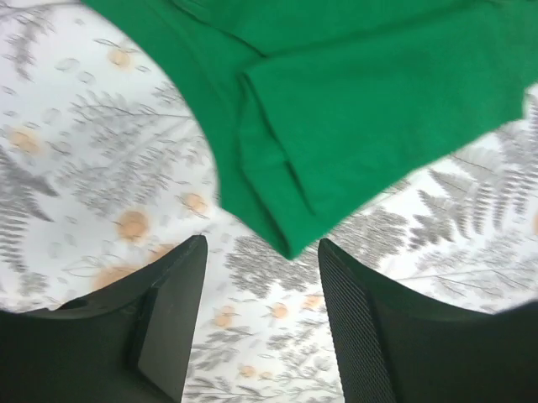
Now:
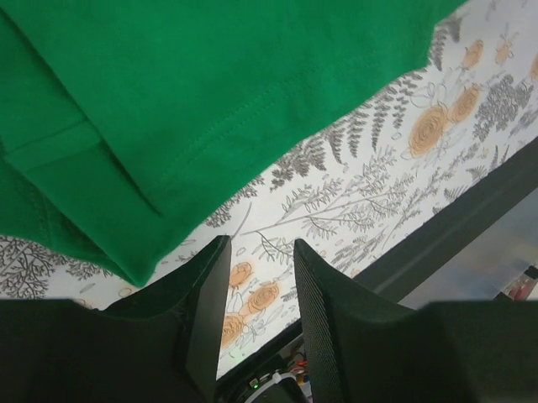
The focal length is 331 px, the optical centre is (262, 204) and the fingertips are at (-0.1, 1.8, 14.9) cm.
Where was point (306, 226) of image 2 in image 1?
[435, 284]
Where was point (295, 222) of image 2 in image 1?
[425, 278]
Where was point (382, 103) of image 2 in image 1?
[501, 195]
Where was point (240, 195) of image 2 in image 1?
[385, 251]
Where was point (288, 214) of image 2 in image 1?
[420, 271]
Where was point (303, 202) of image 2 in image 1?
[432, 264]
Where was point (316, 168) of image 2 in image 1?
[444, 239]
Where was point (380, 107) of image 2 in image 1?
[500, 196]
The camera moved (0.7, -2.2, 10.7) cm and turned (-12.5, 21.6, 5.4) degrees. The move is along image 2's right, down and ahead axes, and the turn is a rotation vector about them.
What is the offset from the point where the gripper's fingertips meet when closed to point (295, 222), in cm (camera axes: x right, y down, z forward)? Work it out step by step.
Match in image 1: (425, 278)
Lens distortion: small, but the parallax is too slight for a reliable depth
Depth ≈ 21.8 cm
Right of the camera = (x - centre x) × depth / focal length = (295 - 262) × 21.8 / 331 = 2.2 cm
Down from the camera = (y - centre y) × depth / focal length = (222 - 204) × 21.8 / 331 = 1.2 cm
From the fingertips = (right, down, depth) - fingertips = (2.2, 1.2, 21.8) - (-0.1, 1.8, 14.9) = (2.3, -0.6, 6.9) cm
Would the fingertips close on that exact spot? no
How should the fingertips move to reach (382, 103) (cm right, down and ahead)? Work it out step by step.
Match in image 1: (501, 195)
Lens distortion: small, but the parallax is too slight for a reliable depth
Depth ≈ 20.3 cm
Right of the camera = (x - centre x) × depth / focal length = (382 - 262) × 20.3 / 331 = 7.4 cm
Down from the camera = (y - centre y) × depth / focal length = (103 - 204) × 20.3 / 331 = -6.2 cm
From the fingertips = (right, down, depth) - fingertips = (7.4, -6.2, 20.3) - (-0.1, 1.8, 14.9) = (7.5, -8.0, 5.4) cm
Would the fingertips close on that exact spot? no
